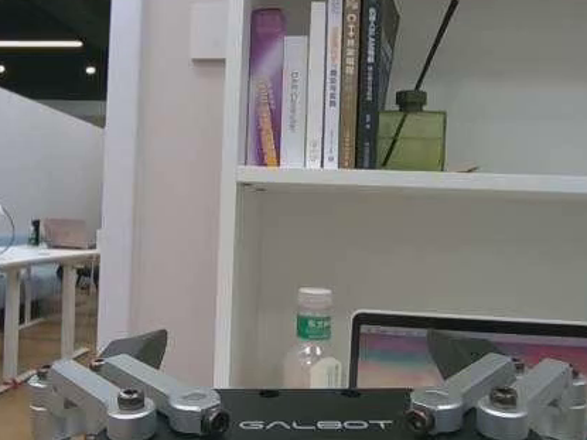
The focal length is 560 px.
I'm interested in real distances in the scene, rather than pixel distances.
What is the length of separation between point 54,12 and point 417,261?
257.27 inches

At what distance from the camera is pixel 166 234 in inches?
35.44

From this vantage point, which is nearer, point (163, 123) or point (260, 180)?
point (260, 180)

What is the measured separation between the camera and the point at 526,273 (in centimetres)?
84.9

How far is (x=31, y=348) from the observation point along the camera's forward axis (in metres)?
3.80

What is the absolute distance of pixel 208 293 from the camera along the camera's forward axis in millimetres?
895

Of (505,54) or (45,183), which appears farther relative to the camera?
(45,183)

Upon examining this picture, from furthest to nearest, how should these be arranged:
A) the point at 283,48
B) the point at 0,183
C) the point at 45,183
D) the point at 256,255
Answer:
the point at 45,183 → the point at 0,183 → the point at 256,255 → the point at 283,48

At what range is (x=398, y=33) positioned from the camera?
0.86 meters

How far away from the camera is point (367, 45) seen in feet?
2.23

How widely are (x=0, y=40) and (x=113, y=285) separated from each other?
249.93 inches

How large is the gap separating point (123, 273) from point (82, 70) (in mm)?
5991

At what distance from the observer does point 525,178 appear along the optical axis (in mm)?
618

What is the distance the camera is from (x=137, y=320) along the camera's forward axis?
90.7 cm

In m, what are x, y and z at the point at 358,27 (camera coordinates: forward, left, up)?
(0.681, -0.079, 0.236)

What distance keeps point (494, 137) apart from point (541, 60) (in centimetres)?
13.5

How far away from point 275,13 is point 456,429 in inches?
25.38

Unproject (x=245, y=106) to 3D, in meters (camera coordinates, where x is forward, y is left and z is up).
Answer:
(0.680, 0.060, 0.139)

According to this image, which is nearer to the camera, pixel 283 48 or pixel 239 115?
pixel 239 115

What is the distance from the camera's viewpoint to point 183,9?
0.89 meters

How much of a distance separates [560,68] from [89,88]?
6.12m

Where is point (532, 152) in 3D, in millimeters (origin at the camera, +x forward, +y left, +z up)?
(851, -359, 103)

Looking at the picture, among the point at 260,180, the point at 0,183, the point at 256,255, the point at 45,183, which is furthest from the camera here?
the point at 45,183
